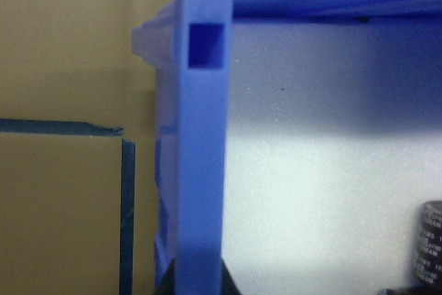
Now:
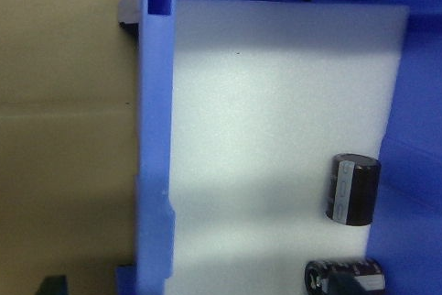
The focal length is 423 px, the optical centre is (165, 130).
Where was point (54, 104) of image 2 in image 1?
out of view
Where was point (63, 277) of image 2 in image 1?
on the gripper
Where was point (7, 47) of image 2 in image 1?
out of view
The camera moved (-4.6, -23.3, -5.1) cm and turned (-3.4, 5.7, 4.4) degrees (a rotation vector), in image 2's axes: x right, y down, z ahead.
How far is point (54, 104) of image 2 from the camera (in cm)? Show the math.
Match in image 1: out of view, so can't triangulate
Estimated depth ≈ 28.4 cm
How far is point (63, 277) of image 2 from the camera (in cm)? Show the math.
Match in image 1: it moves with the camera, so can't triangulate
Estimated depth ≈ 14.2 cm
